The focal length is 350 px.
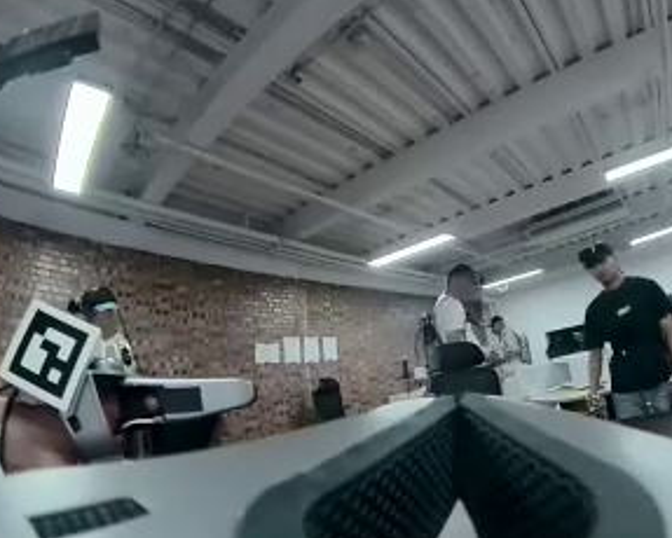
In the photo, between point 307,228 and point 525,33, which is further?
point 307,228

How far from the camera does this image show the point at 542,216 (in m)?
4.256

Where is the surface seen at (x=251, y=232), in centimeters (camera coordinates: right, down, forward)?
(-88.3, -36.7, 380.8)

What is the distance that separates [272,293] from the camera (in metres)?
4.489

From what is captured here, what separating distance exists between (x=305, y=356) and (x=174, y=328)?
5.271 ft

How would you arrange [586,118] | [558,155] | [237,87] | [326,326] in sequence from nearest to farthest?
[237,87]
[586,118]
[558,155]
[326,326]

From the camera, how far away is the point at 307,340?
15.221ft

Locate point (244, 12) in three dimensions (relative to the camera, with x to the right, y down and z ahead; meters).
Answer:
(-0.601, -1.402, 1.765)

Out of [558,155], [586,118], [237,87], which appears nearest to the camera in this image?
[237,87]

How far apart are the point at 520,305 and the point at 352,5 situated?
5.435 meters

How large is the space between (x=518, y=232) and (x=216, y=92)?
421.9cm

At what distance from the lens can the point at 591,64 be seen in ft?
5.639

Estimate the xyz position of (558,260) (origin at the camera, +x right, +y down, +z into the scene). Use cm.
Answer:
(338.1, -6.4, 471.0)

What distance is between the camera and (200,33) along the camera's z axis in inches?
74.76

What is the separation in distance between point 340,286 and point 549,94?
382.3 cm

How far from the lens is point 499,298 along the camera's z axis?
18.798ft

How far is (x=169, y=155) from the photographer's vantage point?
8.316 ft

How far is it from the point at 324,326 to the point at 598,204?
4004mm

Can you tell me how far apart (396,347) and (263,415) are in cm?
243.8

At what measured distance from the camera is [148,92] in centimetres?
236.0

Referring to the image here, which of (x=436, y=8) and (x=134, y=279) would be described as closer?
(x=436, y=8)

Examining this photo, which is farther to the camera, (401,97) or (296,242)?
(296,242)

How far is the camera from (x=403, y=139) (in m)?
2.894
